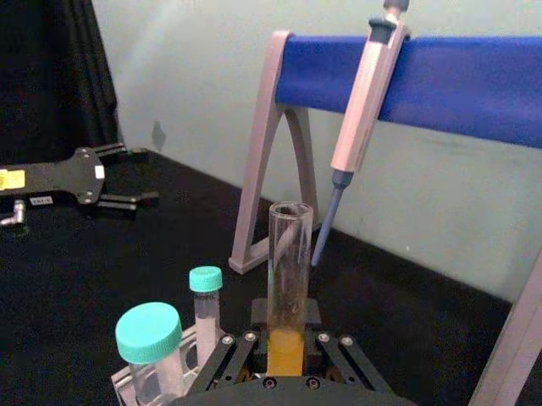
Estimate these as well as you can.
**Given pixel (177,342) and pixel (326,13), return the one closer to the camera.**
pixel (177,342)

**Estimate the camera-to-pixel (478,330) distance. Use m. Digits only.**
0.336

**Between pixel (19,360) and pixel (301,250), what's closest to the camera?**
pixel (301,250)

